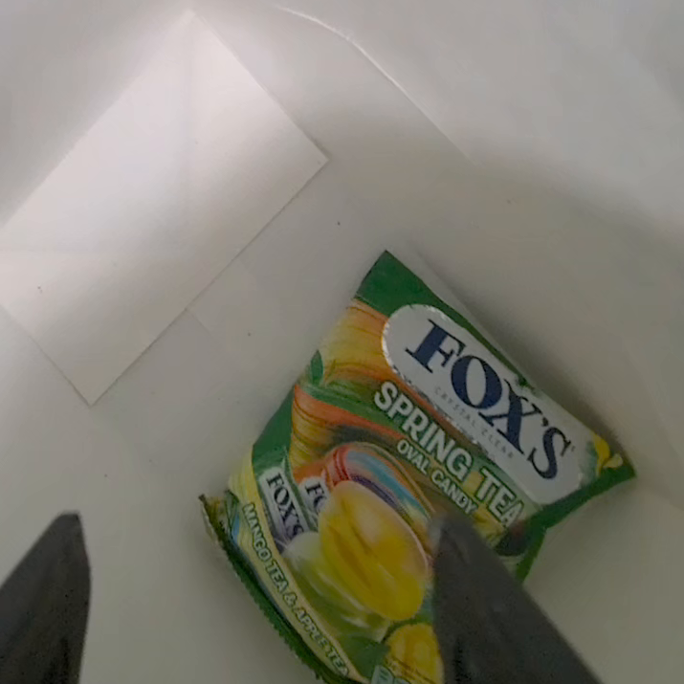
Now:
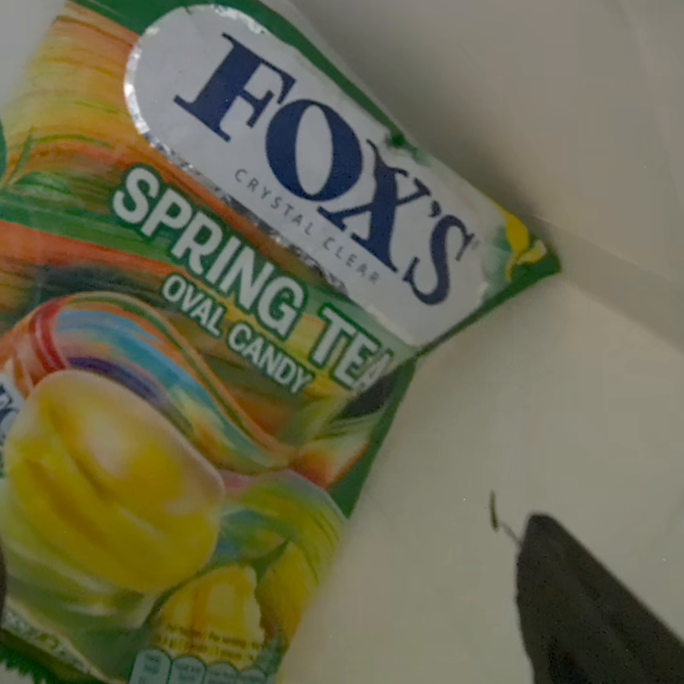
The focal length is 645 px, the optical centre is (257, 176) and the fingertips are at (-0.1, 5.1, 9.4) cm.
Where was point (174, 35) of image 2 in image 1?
[404, 318]
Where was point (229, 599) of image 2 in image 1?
[426, 652]
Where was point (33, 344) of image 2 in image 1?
[334, 465]
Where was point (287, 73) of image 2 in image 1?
[461, 341]
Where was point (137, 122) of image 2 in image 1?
[387, 359]
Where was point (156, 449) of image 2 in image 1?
[394, 530]
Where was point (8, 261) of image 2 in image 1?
[322, 421]
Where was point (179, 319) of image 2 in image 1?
[405, 463]
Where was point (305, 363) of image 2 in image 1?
[472, 497]
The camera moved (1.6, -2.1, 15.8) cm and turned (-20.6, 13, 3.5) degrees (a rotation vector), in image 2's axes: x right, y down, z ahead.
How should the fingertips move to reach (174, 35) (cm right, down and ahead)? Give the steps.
Same point in image 1: (404, 318)
Lens distortion: small
With the camera's turn undone = (404, 318) rotated by (20.6, -13, -3.5) degrees = (254, 77)
Shift in x = 254 - 174 = 80 px
Pixels from centre = 254 - 257 = -3 px
Depth = (focal length * move right - pixels from centre * move ahead) / shift = (645 * 1.6 - (-3) * 15.8) / 80 = (1032 - (-47.4)) / 80 = 1079.4 / 80 = 13.5 cm
Right of the camera: about -1.7 cm
Down from the camera: about -2.7 cm
Offset = (right, down, depth) - fingertips = (-1.7, -2.7, 13.5) - (-0.1, 5.1, 9.4) = (-1.6, -7.8, 4.1) cm
Between the fingers? no
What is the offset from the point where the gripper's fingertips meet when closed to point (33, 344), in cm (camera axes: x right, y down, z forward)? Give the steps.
Same point in image 1: (334, 465)
Lens distortion: small
With the camera's turn undone = (334, 465) rotated by (20.6, -13, -3.5) degrees = (195, 214)
Shift in x = 195 - 33 = 162 px
Pixels from centre = 195 - 257 = -62 px
Depth = (focal length * move right - pixels from centre * move ahead) / shift = (645 * 1.6 - (-62) * 15.8) / 162 = (1032 - (-979.6)) / 162 = 2011.6 / 162 = 12.4 cm
Right of the camera: about -4.3 cm
Down from the camera: about 3.0 cm
Offset = (right, down, depth) - fingertips = (-4.3, 3.0, 12.4) - (-0.1, 5.1, 9.4) = (-4.2, -2.1, 3.0) cm
Between the fingers? no
